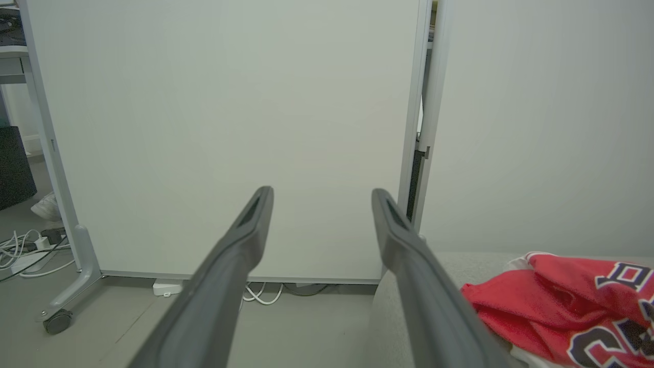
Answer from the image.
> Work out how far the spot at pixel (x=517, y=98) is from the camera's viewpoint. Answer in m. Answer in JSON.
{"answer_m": 0.603}
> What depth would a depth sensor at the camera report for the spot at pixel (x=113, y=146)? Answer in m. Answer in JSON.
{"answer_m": 0.669}
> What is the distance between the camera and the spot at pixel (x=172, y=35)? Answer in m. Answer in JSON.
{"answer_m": 0.582}
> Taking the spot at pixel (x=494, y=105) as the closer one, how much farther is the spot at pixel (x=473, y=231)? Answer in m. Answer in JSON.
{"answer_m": 0.121}
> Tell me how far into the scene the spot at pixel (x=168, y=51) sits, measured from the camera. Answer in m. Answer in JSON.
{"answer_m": 0.594}
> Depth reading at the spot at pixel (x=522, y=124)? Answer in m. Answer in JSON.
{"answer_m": 0.623}
